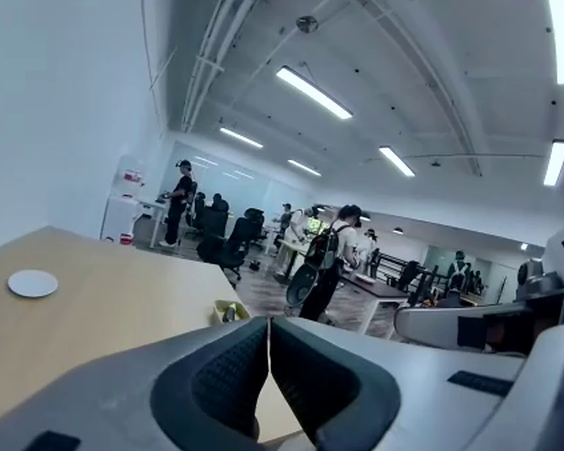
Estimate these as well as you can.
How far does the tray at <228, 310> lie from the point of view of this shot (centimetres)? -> Looking through the camera, the tray at <228, 310> is about 64.1 cm away.
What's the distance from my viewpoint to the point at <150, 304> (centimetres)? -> The depth of the point at <150, 304> is 54.3 cm.
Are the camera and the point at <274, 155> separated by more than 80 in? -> yes
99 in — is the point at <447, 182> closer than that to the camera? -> no
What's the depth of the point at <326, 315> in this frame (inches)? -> From the lens, the point at <326, 315> is about 106.3 in away.
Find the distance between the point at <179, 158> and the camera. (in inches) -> From the lens, the point at <179, 158> is about 173.6 in away.
